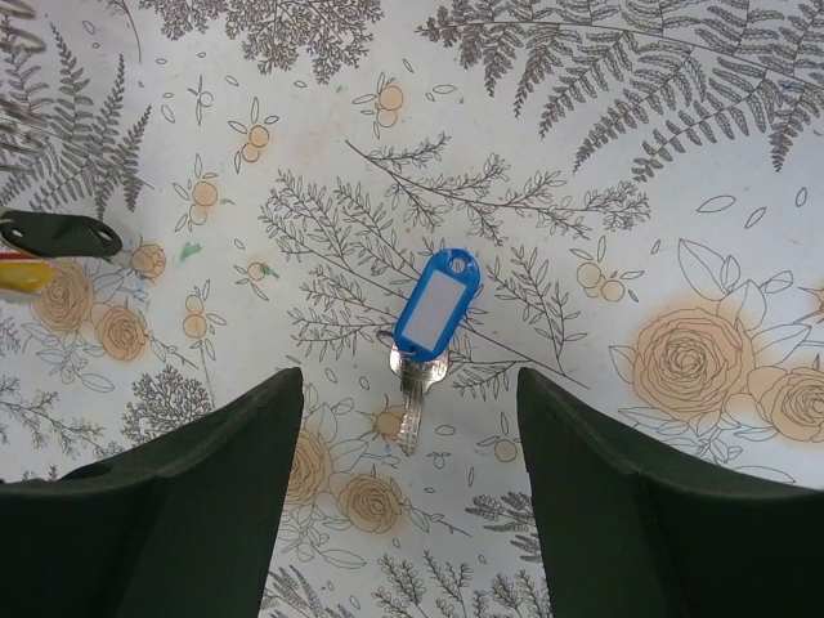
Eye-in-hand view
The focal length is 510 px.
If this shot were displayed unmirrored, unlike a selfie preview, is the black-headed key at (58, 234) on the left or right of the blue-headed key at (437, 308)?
Left
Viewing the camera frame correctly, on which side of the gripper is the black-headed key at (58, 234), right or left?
Left
